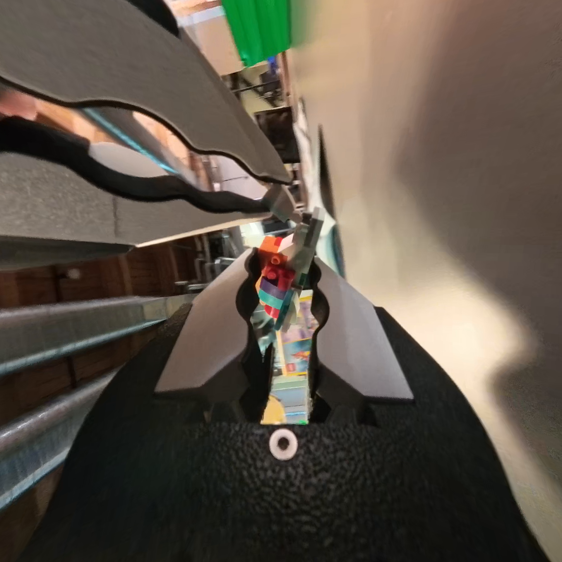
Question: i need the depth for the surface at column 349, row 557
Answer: 1.5 inches

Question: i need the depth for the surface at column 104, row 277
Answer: 123.6 inches

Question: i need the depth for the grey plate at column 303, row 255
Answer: 4.9 inches

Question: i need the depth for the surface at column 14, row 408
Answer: 79.7 inches

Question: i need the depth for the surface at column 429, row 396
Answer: 2.5 inches

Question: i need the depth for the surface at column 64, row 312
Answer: 79.3 inches

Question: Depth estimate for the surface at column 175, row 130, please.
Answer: 2.8 inches

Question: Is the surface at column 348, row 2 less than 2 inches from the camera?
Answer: No

